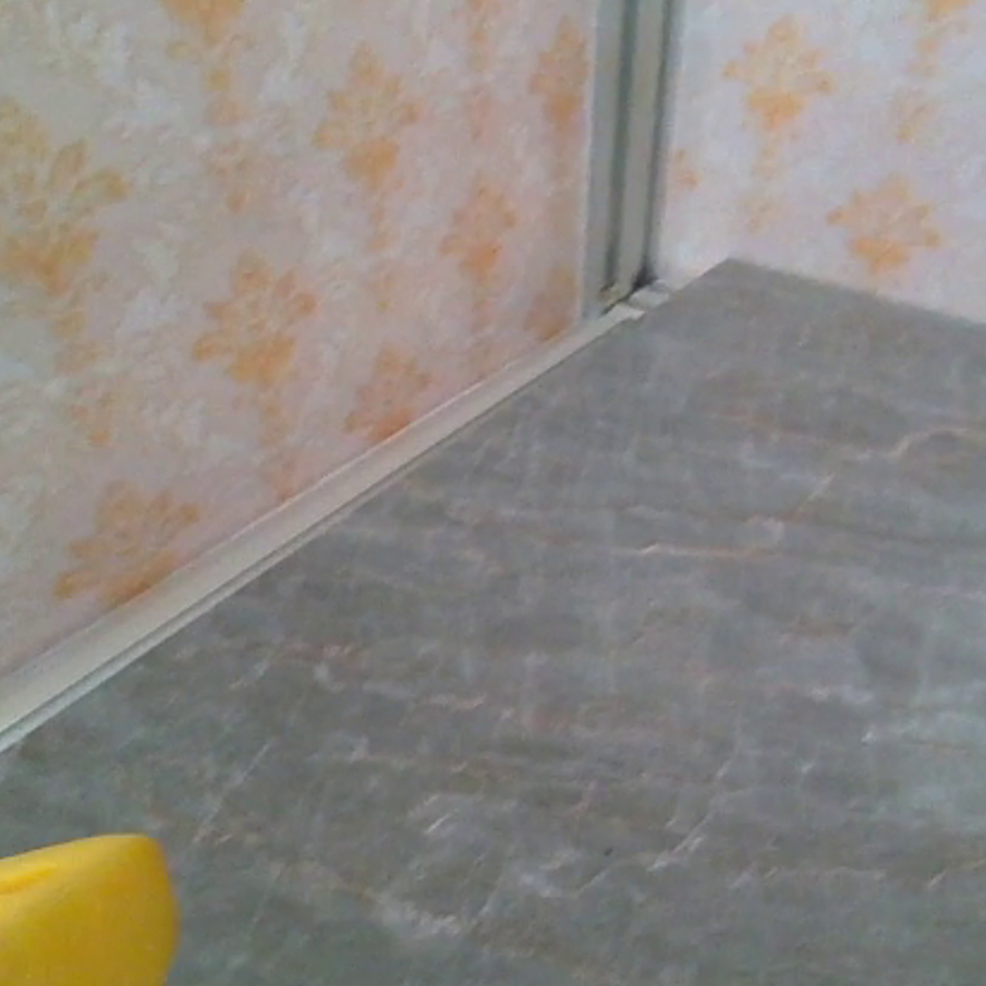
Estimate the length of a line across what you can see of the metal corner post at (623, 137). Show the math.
Real span ≈ 4.1 cm
Edge pixels: (591, 136), (663, 140)
Span in pixels = √((663 − 591)² + (140 − 136)²) = 72 px
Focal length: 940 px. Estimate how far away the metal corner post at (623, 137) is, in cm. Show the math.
Depth = focal length × real span ÷ span in pixels = 940 × 4.1 ÷ 72 = 53.5 cm
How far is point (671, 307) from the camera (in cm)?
47.5
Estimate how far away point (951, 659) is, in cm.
27.7
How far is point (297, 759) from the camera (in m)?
0.231
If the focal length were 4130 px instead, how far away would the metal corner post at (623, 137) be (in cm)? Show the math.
Depth = focal length × real span ÷ span in pixels = 4130 × 4.1 ÷ 72 = 235.2 cm
